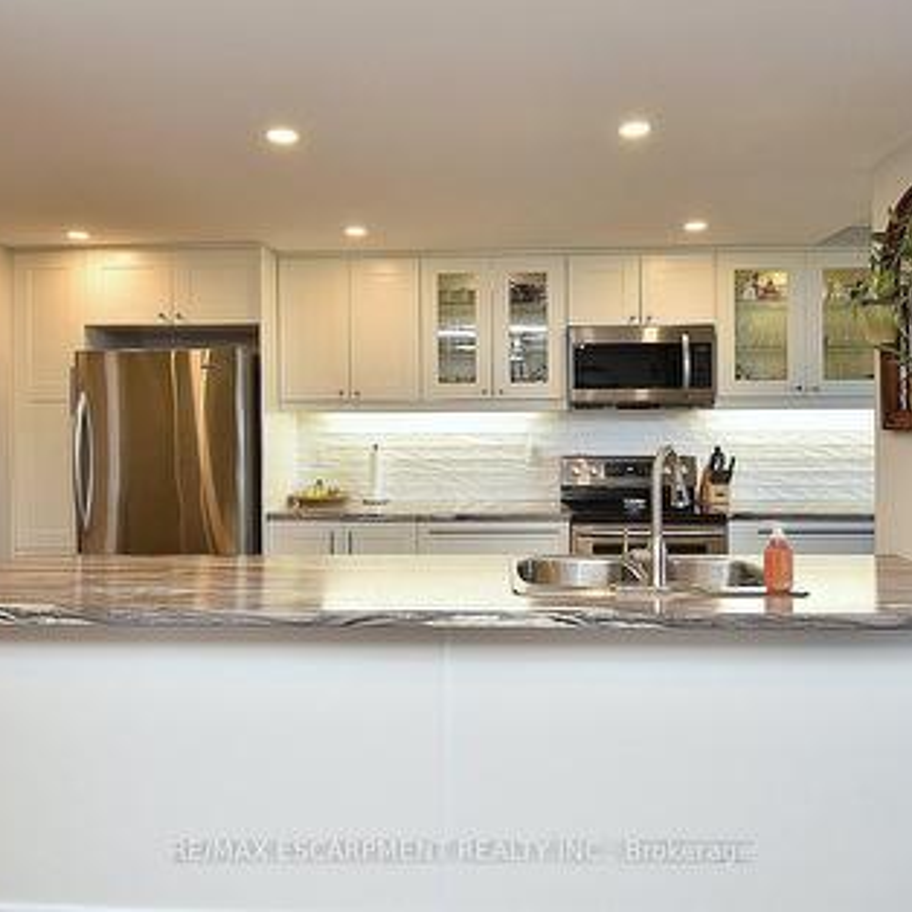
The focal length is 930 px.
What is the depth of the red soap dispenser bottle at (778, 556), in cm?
243.6
